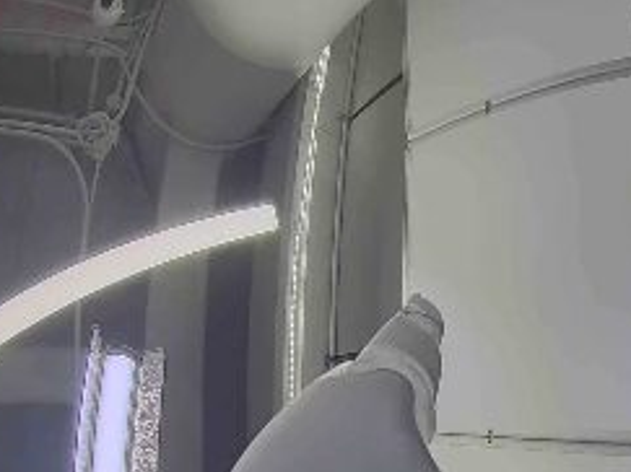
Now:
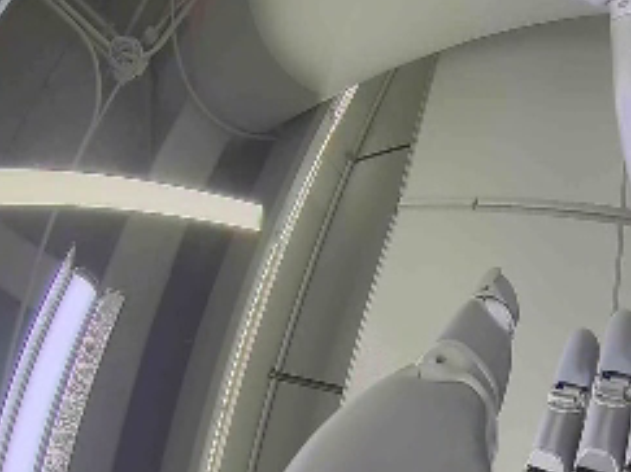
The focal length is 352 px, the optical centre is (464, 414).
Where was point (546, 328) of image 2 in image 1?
[599, 208]
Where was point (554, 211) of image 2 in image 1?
[575, 83]
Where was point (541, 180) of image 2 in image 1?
[552, 56]
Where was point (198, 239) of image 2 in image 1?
[223, 263]
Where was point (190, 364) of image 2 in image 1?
[247, 384]
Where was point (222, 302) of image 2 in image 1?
[261, 312]
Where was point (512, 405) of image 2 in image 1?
[582, 301]
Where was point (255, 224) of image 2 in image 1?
[272, 223]
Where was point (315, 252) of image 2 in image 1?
[338, 224]
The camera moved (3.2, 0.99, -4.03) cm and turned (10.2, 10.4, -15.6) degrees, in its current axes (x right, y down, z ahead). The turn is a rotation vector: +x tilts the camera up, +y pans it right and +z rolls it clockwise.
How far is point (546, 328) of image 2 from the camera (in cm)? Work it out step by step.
Same point in image 1: (599, 208)
Lens distortion: too large to triangulate
Depth by eye ≈ 78.8 cm
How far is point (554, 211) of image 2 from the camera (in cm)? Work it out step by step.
Same point in image 1: (575, 83)
Lens distortion: too large to triangulate
Depth by eye ≈ 81.9 cm
